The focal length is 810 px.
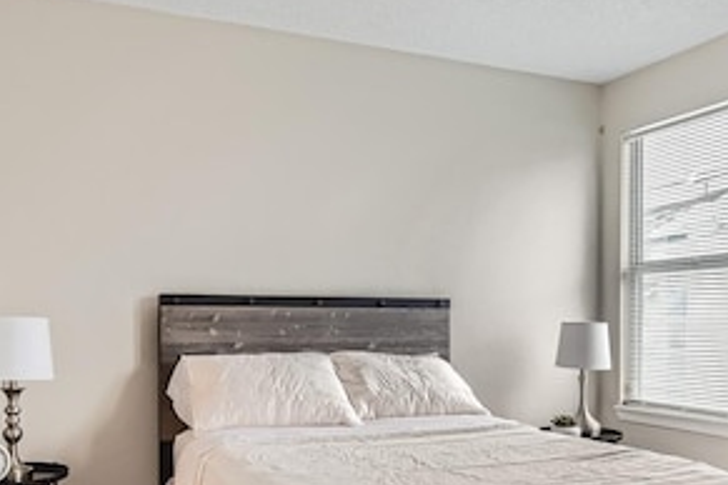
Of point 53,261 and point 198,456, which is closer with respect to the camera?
point 198,456

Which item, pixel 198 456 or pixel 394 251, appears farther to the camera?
pixel 394 251

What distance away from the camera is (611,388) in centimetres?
475

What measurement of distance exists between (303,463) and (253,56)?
2290mm

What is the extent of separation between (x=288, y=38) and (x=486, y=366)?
2.04 meters

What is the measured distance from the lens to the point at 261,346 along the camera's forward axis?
3.92 metres

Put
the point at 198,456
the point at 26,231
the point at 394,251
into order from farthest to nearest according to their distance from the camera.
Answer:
the point at 394,251 > the point at 26,231 > the point at 198,456

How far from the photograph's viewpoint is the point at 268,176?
412cm

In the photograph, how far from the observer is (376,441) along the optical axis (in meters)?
3.04

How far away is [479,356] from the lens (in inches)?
179

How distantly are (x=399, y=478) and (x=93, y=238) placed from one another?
82.5 inches

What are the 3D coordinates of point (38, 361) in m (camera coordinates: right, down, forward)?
(-1.26, 0.47, 3.21)

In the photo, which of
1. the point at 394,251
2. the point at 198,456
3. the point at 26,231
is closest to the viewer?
the point at 198,456

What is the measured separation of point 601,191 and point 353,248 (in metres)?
1.70

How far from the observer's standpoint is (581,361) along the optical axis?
166 inches

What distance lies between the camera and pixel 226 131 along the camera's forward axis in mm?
4061

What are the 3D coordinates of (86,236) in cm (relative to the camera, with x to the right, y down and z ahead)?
(-124, -1, 376)

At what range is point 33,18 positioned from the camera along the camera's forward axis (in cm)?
378

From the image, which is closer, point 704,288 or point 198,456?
point 198,456

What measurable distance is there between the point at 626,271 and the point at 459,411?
5.38 feet

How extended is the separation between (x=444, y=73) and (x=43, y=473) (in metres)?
2.86

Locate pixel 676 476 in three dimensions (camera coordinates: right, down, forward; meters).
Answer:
(0.94, 0.70, 2.31)

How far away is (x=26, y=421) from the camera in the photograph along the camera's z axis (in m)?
3.59
